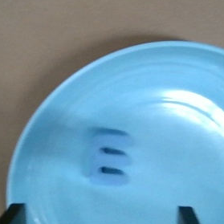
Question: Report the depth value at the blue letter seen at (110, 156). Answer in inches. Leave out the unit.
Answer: 8.1

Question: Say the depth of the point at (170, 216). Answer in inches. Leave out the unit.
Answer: 8.9

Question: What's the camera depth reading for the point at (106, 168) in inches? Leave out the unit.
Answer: 8.4

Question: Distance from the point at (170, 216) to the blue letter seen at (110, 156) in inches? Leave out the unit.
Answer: 2.7

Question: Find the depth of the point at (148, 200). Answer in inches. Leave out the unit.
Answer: 8.7

